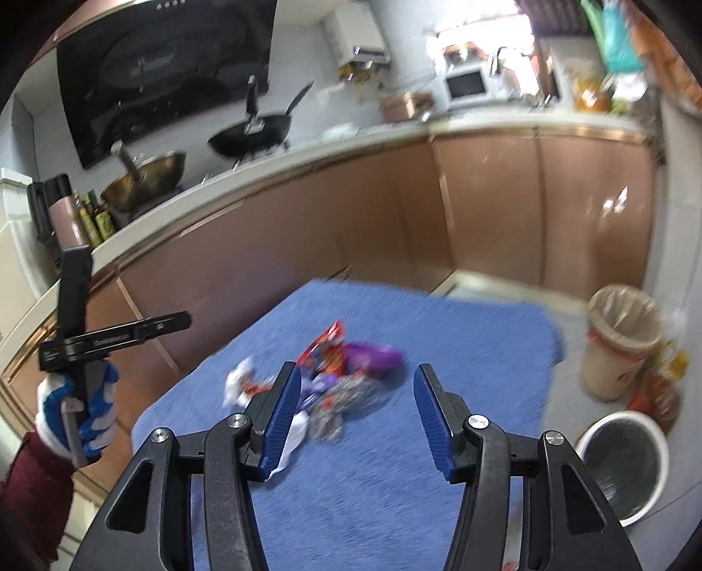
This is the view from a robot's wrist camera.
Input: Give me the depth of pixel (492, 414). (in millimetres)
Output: I'd estimate 266 mm.
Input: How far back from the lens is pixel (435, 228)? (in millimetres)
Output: Its depth is about 1102 mm.
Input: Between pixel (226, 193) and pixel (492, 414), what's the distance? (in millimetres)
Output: Just about 656 mm.
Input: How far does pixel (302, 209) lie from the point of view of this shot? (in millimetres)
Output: Roughly 693 mm from the viewpoint.
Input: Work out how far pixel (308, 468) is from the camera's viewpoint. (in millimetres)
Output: Estimated at 276 mm.
